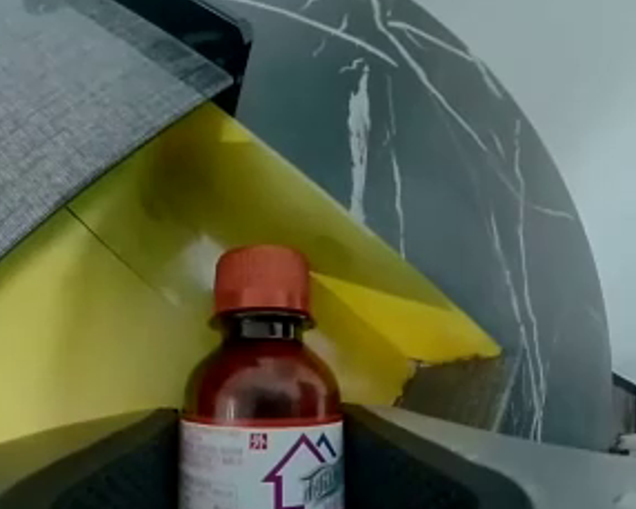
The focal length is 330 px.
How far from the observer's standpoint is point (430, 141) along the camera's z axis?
0.213 meters

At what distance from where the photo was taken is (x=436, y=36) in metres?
0.294

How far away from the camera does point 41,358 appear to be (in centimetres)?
9.1

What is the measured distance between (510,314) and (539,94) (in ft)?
1.266

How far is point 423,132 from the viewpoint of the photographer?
0.703 feet

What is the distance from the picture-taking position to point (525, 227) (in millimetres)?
217

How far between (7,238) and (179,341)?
0.235ft

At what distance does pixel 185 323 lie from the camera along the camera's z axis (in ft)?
0.382

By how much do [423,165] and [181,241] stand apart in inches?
5.88

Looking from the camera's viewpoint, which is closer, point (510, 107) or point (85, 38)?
point (85, 38)

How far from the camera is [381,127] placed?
7.90 inches

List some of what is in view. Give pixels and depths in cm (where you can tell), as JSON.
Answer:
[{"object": "open yellow cardboard box", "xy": [34, 332], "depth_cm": 9.2}, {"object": "small brown red-capped glass bottle", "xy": [261, 410]}]

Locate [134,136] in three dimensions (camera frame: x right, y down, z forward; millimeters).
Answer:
(-45, -29, 72)

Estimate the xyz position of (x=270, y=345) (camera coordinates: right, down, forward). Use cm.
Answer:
(-1.3, 2.5, 9.0)

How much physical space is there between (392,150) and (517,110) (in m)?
0.191

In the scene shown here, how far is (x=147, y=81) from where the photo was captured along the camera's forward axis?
0.257 ft

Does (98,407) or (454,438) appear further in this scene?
(98,407)
